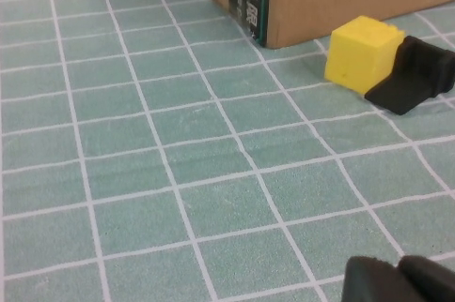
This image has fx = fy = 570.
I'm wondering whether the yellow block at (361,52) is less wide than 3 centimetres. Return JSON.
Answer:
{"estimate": false}
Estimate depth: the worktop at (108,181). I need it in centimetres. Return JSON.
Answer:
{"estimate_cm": 34.1}
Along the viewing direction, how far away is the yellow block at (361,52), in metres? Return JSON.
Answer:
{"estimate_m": 0.384}
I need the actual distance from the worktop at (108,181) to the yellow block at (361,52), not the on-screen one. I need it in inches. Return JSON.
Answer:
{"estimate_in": 7.5}
